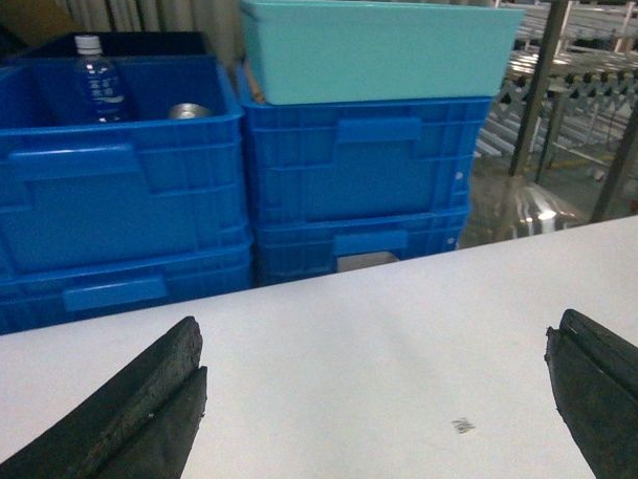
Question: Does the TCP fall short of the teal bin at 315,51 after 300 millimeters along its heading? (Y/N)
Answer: Y

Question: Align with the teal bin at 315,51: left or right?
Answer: left

